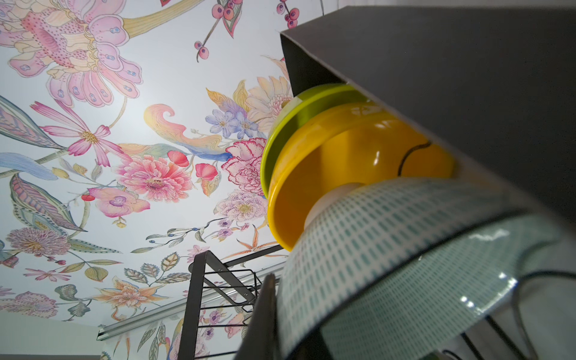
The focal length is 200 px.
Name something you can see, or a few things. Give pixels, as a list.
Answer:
- pale celadon bowl [389,243]

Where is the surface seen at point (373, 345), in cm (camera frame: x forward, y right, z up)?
(11.3, 5.2, -9.1)

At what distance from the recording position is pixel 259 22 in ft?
0.80

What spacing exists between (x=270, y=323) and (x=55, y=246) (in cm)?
59.8

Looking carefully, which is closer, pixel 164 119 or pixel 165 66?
pixel 165 66

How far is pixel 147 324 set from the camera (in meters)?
0.74

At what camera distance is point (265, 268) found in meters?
0.72

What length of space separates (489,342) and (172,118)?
372 millimetres

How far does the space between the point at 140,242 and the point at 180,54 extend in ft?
1.40

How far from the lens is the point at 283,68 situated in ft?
0.93

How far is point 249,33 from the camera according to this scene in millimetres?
250

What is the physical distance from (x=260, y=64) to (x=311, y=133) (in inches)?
8.48

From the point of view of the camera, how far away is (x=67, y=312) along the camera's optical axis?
0.62 metres

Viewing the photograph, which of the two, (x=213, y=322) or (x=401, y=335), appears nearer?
(x=401, y=335)

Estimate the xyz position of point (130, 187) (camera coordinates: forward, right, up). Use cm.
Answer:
(36.8, -27.3, -2.7)

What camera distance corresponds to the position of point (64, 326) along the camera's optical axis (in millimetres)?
646

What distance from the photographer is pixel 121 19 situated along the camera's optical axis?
0.717 ft

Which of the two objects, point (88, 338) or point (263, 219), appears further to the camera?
point (88, 338)
